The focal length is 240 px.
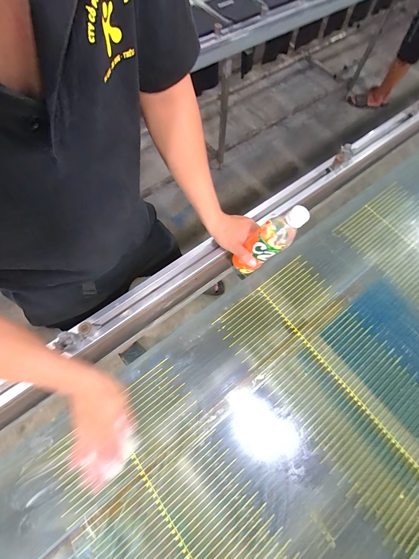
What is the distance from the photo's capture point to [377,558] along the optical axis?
38.6 centimetres

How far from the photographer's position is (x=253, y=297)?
550 millimetres

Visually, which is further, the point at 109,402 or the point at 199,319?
the point at 199,319

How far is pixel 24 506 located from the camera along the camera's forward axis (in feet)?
1.325

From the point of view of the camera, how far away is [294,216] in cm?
38.6

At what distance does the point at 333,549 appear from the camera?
0.389 m

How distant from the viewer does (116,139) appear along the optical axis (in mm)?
290

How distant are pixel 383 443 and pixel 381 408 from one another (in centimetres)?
7.4

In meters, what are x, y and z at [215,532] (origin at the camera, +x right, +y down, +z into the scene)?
(0.010, 0.420, 0.397)

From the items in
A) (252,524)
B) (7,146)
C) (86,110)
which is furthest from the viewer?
(252,524)

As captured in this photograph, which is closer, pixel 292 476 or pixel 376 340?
pixel 292 476

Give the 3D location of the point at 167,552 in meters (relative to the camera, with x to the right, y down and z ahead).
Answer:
(-0.066, 0.434, 0.381)

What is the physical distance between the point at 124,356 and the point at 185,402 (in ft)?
2.680

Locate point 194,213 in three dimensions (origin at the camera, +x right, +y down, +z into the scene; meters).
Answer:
(-0.098, -0.437, 1.611)

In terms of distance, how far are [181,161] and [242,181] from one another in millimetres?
1467

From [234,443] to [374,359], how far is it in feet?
1.128

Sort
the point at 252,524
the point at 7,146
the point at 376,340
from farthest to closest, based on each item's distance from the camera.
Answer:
the point at 376,340 > the point at 252,524 > the point at 7,146

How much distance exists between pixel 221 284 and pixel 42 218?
47.43 inches

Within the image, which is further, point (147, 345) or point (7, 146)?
point (147, 345)

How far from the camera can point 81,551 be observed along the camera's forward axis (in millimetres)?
382

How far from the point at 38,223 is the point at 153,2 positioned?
25.5 cm

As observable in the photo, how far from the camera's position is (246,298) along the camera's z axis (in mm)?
548

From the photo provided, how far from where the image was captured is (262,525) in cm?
40.0
